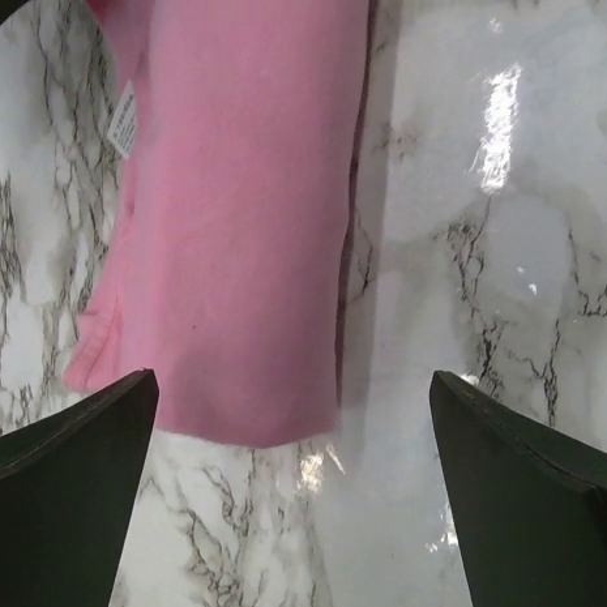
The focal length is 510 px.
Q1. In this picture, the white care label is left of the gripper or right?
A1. left

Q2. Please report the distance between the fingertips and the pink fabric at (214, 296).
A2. around 37 millimetres

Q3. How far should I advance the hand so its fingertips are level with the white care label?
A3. around 149 millimetres

